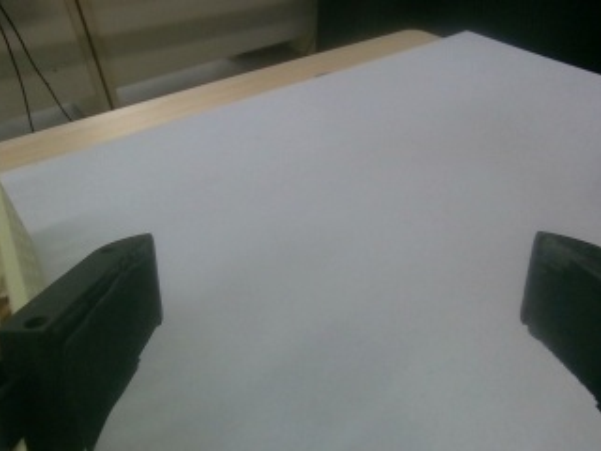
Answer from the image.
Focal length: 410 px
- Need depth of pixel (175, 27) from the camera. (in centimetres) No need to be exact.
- 141 cm
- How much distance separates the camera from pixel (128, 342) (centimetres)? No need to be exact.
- 8 cm
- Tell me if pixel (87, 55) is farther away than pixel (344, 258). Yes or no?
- yes
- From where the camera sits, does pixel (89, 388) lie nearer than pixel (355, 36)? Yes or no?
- yes
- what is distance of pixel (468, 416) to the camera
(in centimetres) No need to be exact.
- 20 cm
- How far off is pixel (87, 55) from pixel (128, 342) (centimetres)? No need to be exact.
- 145 cm
